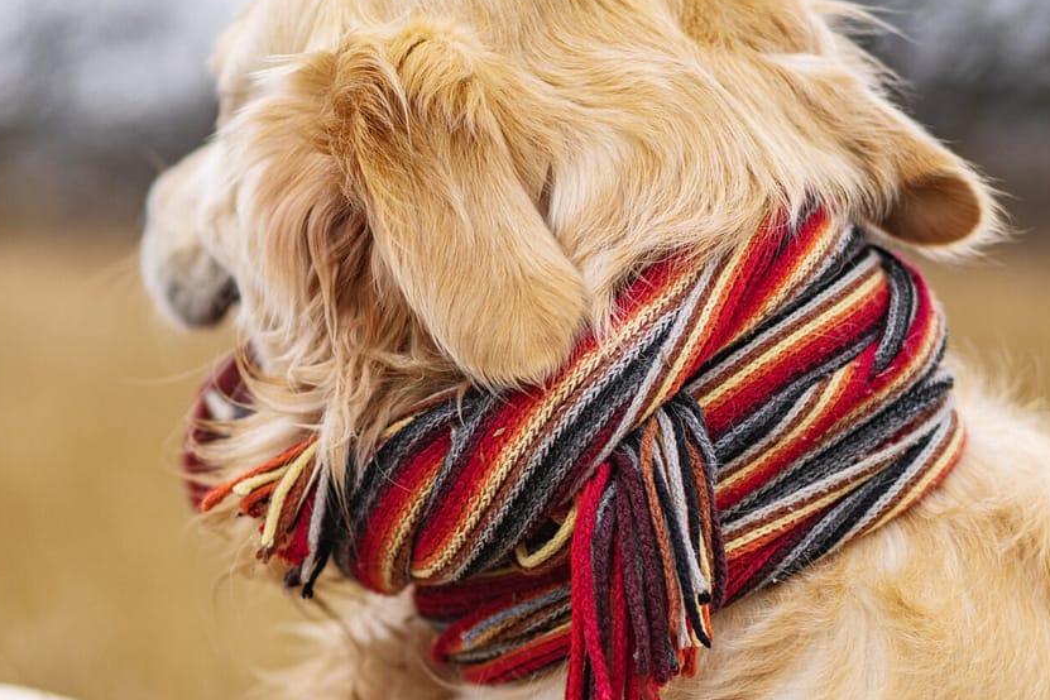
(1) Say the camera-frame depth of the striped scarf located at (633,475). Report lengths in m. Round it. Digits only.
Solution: 0.44
